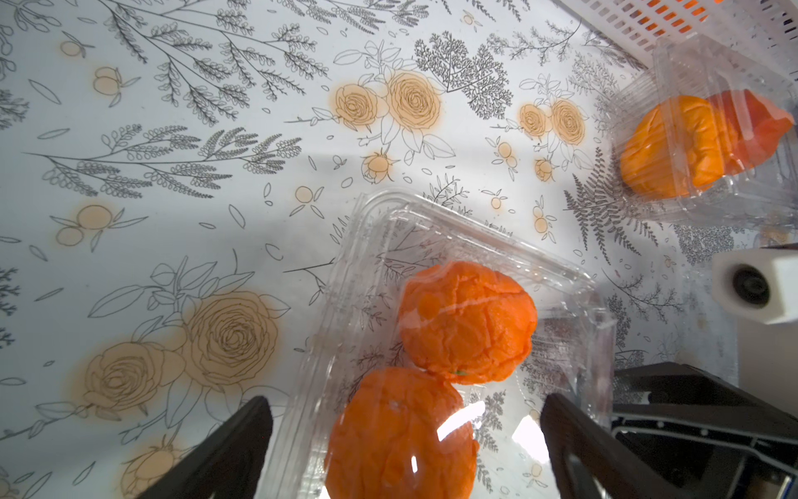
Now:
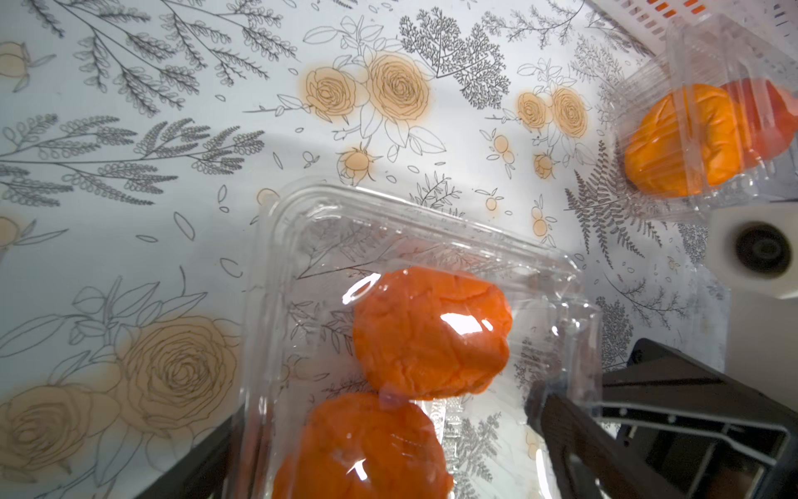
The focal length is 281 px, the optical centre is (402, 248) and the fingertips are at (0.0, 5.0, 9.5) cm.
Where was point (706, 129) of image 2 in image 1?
[692, 135]
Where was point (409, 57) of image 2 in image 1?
[422, 75]
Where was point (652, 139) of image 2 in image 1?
[644, 145]
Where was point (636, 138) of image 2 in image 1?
[630, 145]
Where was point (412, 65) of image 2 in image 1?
[426, 82]
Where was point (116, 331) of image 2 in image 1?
[183, 300]
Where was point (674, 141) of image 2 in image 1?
[664, 147]
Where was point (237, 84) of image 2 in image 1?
[280, 99]
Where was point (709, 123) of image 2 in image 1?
[695, 130]
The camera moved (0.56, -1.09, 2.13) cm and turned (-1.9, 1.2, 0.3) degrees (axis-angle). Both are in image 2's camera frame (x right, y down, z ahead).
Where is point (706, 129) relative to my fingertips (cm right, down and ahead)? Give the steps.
In image 1: (692, 135)
Lens distortion: small
With the camera's turn undone = (692, 135) rotated by (1.9, -1.2, -0.3) degrees = (683, 125)
Shift in x = 683 - 706 = -23 px
Pixels from centre = 683 - 402 = 281 px
Depth = (focal length * move right - pixels from centre * move ahead) / shift = (281 * 0.56 - 281 * 2.13) / (-23) = (157.36 - 598.53) / (-23) = -441.17 / (-23) = 19.2 cm
Right of the camera ≈ 20.8 cm
Down from the camera ≈ -7.7 cm
Offset = (right, down, depth) - fingertips = (20.8, -7.7, 19.2) - (0.0, 5.0, 9.5) = (20.8, -12.7, 9.7) cm
If I closed now, would that point be between the fingertips? no
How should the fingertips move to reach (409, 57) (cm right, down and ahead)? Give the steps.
In image 1: (422, 75)
Lens distortion: small
With the camera's turn undone = (422, 75) rotated by (1.9, -1.2, -0.3) degrees = (416, 62)
Shift in x = 416 - 409 = 7 px, too small to triangulate
Depth by eye ≈ 17.5 cm
Right of the camera ≈ 0.4 cm
Down from the camera ≈ -11.1 cm
Offset = (right, down, depth) - fingertips = (0.4, -11.1, 17.5) - (0.0, 5.0, 9.5) = (0.4, -16.1, 8.0) cm
If I closed now, would that point be between the fingertips? no
